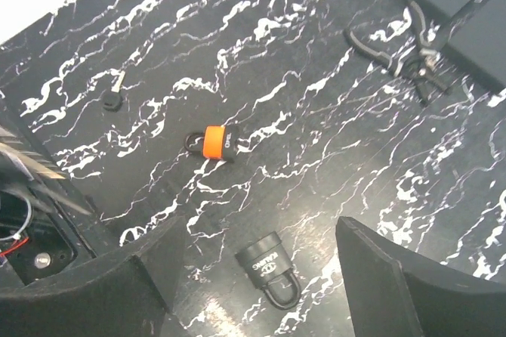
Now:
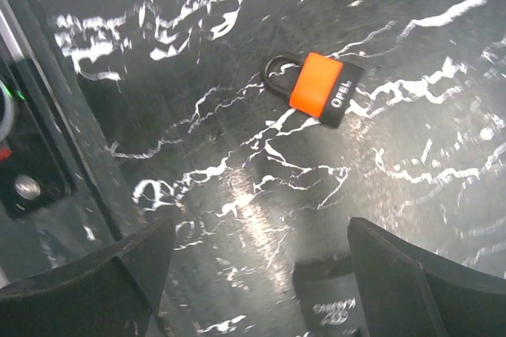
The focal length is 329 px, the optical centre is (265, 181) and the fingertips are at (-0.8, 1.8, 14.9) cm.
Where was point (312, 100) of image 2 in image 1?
[214, 150]
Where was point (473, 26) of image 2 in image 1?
[286, 94]
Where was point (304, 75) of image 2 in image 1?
[207, 138]
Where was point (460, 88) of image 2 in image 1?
[292, 123]
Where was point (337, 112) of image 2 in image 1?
[229, 150]
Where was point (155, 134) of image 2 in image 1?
[128, 199]
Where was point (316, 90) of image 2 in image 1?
[215, 144]
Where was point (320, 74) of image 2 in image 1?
[215, 135]
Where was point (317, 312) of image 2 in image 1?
[255, 270]
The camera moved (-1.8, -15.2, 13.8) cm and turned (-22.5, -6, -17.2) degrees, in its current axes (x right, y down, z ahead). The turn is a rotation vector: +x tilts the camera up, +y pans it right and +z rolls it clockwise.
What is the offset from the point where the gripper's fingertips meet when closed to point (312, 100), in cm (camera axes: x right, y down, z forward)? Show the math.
Match in image 1: (214, 150)
Lens distortion: small
Corrected for the turn = (214, 150) rotated by (22.5, 6, 17.2) degrees = (278, -1)
Shift in y = -1 - 100 = -101 px
Pixels from centre = -1 - 181 = -182 px
Depth = (focal length · move down - pixels from centre · move ahead) / shift = (329 · (-15.2) - (-182) · 13.8) / (-101) = (-5000.8 - (-2511.6)) / (-101) = -2489.2 / (-101) = 24.6 cm
Right of the camera = (x - centre x) · depth / focal length = (312 - 265) · 24.6 / 329 = 3.5 cm
Down from the camera = (y - centre y) · depth / focal length = (100 - 181) · 24.6 / 329 = -6.1 cm
From the fingertips = (right, down, depth) - fingertips = (3.5, -6.1, 24.6) - (-0.8, 1.8, 14.9) = (4.3, -7.9, 9.7) cm
Is that point where the fingertips would close? no
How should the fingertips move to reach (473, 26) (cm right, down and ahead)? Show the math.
Match in image 1: (286, 94)
Lens distortion: small
Corrected for the turn = (286, 94) rotated by (22.5, 6, 17.2) degrees = (382, -51)
Shift in x = 382 - 473 = -91 px
Pixels from centre = 382 - 265 = 117 px
Depth = (focal length · move right - pixels from centre · move ahead) / shift = (329 · (-1.8) - 117 · 13.8) / (-91) = (-592.2 - 1614.6) / (-91) = -2206.8 / (-91) = 24.3 cm
Right of the camera ≈ 15.7 cm
Down from the camera ≈ -11.6 cm
From the fingertips = (right, down, depth) - fingertips = (15.7, -11.6, 24.3) - (-0.8, 1.8, 14.9) = (16.5, -13.4, 9.4) cm
Is that point where the fingertips would close? no
